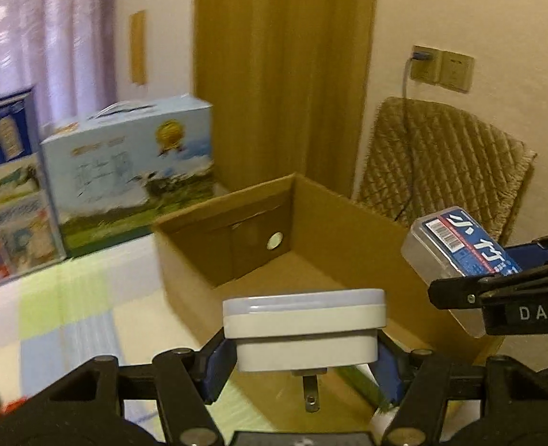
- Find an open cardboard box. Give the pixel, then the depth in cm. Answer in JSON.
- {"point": [258, 249], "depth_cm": 52.6}
